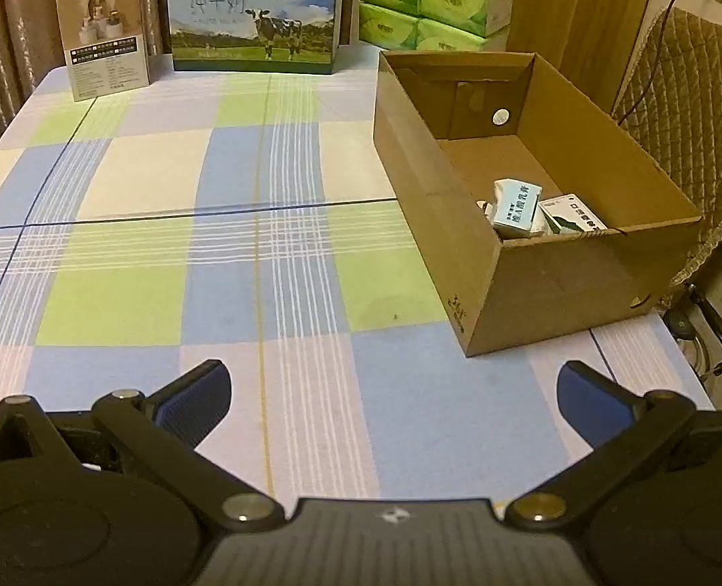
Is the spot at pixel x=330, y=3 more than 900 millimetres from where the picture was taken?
no

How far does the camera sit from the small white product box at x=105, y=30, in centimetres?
About 61.1 centimetres from the camera.

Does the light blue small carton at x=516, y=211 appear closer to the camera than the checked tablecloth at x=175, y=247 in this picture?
yes

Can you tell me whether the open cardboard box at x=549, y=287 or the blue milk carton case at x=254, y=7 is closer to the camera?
It's the open cardboard box.

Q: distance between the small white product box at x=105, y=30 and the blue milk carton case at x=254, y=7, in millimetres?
That's roughly 241 millimetres.

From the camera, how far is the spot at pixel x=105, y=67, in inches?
The depth is 25.8 inches.

